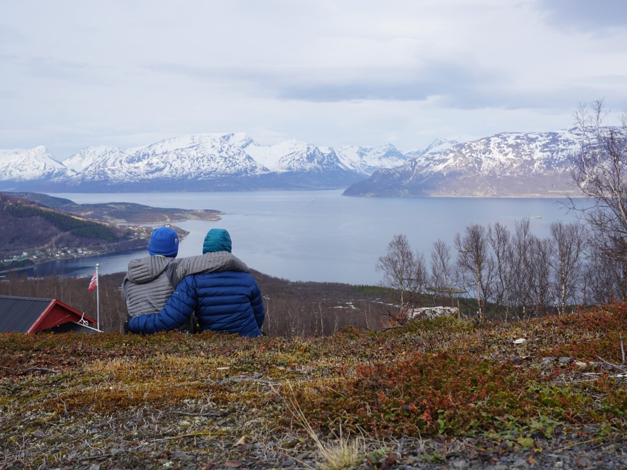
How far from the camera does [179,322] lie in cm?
838

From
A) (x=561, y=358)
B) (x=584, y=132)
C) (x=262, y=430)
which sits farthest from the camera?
(x=584, y=132)

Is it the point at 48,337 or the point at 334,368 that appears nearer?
the point at 334,368

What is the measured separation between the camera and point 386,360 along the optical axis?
649 centimetres

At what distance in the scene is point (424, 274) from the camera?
159ft

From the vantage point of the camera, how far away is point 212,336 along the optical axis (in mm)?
8521

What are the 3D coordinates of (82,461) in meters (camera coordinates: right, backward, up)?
(-1.81, -3.79, -1.77)

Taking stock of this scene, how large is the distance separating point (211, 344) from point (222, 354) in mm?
671

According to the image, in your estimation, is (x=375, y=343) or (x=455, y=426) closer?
(x=455, y=426)

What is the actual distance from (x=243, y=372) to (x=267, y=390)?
119 cm

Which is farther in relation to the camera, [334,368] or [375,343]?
[375,343]

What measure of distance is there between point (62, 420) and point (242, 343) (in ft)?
12.0

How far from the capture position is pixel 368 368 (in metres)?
4.99

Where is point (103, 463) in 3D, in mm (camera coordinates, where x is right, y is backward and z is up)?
(-1620, -3726, -1765)

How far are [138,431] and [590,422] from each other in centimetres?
382

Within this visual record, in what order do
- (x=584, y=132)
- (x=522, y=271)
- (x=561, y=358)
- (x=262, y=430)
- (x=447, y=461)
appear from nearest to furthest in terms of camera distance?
(x=447, y=461)
(x=262, y=430)
(x=561, y=358)
(x=584, y=132)
(x=522, y=271)

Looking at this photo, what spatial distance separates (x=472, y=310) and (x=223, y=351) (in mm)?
46146

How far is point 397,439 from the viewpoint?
3809mm

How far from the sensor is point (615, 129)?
19077mm

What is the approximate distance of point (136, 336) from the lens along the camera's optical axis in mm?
8876

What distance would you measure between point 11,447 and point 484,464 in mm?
3840

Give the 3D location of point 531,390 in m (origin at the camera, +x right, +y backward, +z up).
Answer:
(1.99, -4.32, -1.43)

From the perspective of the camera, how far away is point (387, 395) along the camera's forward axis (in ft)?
14.4
